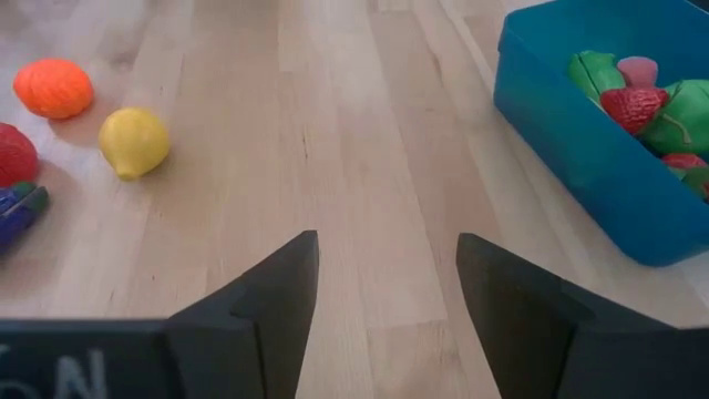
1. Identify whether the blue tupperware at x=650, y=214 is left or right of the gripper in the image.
right
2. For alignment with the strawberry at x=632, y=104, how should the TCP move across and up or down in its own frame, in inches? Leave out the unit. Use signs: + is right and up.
(6.4, 1.2)
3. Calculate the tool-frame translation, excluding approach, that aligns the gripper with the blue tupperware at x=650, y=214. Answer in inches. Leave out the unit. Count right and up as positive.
(5.9, -0.8)
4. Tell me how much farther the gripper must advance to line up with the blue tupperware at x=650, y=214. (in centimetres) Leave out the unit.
8.1
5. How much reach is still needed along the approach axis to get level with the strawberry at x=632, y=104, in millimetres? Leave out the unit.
135
